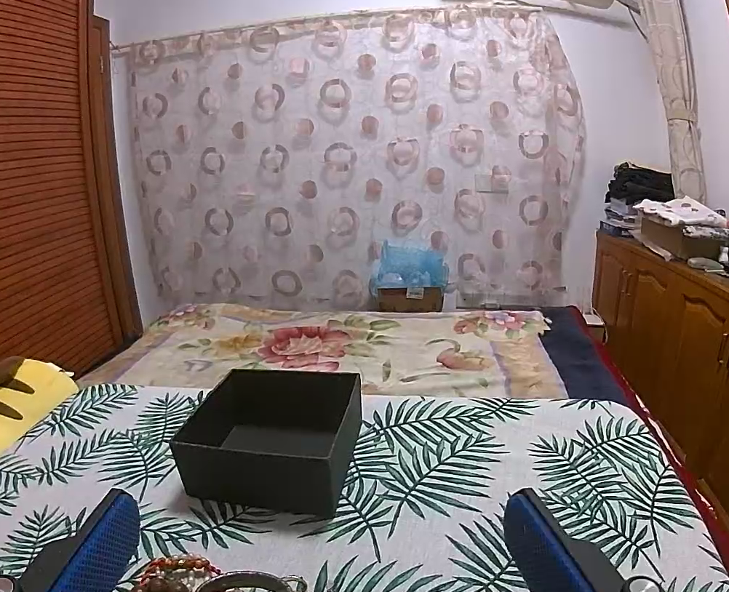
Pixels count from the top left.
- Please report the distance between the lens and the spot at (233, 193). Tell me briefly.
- It's roughly 7.2 ft from the lens.
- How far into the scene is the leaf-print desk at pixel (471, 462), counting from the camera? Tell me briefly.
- 1.2 ft.
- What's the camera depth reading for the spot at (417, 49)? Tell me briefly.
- The camera is 6.4 ft from the spot at (417, 49).
